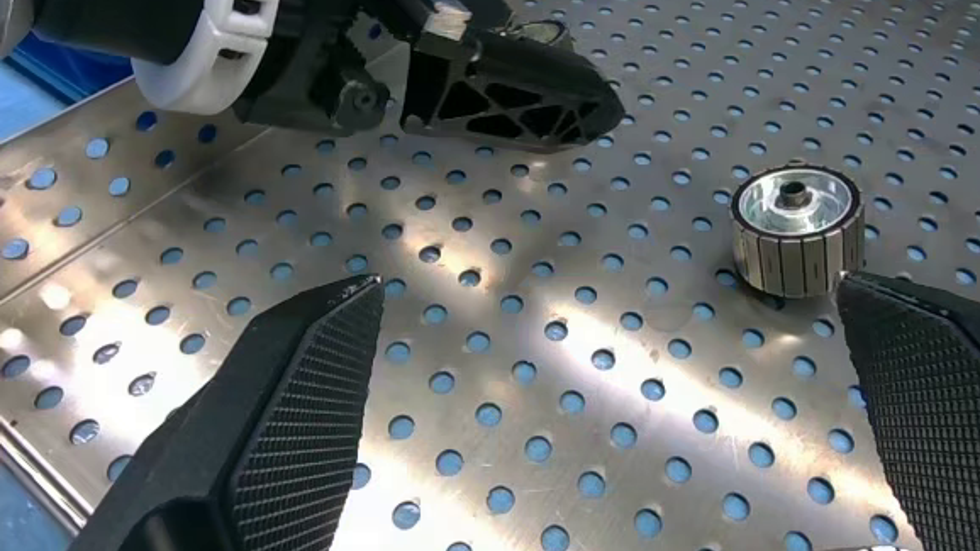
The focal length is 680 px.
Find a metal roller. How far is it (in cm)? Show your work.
Pixel: (797, 214)
Edges: (735, 231), (863, 231)
Size in the image = 863 - 735 = 128 px
Physical size: about 3.5 cm
Distance from the camera = focal length * physical size / size in the image = 680 * 3.5 / 128 = 18.6 cm
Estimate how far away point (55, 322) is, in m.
0.19
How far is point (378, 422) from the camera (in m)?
0.18
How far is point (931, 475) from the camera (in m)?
0.08
